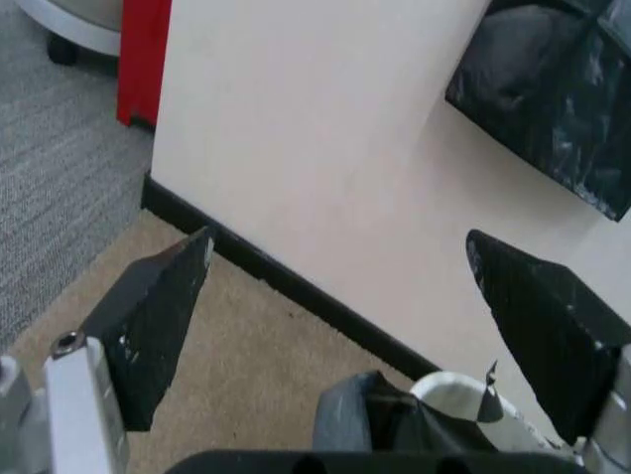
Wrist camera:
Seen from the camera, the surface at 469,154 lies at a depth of 48.5 centimeters.
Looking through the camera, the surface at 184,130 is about 55.2 centimeters away.
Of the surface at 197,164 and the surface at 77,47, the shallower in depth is the surface at 197,164.
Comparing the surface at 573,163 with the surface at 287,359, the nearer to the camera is the surface at 573,163.
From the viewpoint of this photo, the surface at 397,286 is 61.2 centimeters away.
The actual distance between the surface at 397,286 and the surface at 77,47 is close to 84.2 centimeters.
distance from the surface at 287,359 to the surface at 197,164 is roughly 30.9 centimeters
